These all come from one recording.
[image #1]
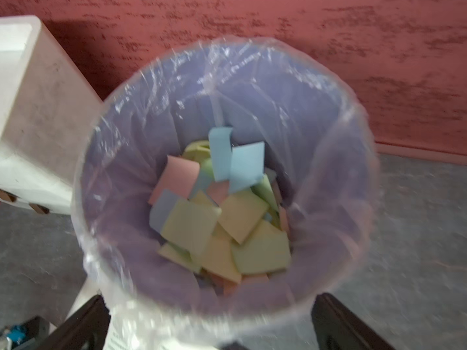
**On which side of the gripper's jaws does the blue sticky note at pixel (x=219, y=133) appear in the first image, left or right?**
right

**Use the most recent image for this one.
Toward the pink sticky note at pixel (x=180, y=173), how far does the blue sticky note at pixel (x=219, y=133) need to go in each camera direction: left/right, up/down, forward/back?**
0.055 m left / 0.053 m down / 0.008 m back

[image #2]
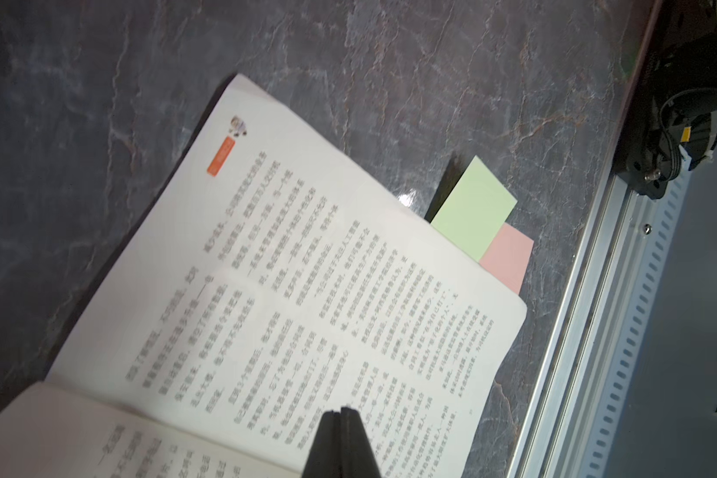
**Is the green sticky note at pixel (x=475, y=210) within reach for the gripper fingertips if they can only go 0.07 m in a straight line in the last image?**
no

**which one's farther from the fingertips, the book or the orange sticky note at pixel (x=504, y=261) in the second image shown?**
the orange sticky note

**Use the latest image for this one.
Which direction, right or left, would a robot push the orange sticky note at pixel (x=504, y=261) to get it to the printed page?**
left

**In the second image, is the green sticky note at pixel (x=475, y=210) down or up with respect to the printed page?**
up

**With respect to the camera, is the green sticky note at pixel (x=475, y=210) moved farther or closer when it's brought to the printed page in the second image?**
closer

